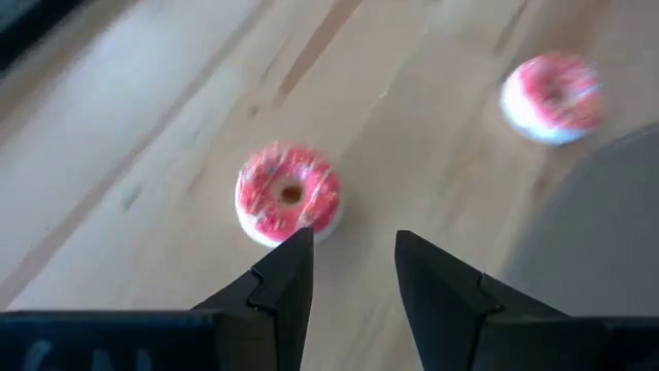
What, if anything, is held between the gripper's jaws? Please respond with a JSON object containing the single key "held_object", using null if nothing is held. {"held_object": null}
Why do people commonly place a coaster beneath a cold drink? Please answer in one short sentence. A coaster protects the table from moisture that forms on the outside of the glass.
What's the z-distance of the red-iced mini donut near (288, 193) from the camera? Roughly is fine. Write numbers in words. fifteen centimetres
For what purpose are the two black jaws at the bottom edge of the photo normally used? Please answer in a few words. Grasping and picking up objects
Of the point at (142, 62) and the point at (252, 205), which has the smaller depth? the point at (252, 205)
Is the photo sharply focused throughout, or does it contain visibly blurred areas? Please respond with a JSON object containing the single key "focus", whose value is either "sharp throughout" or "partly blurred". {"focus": "partly blurred"}
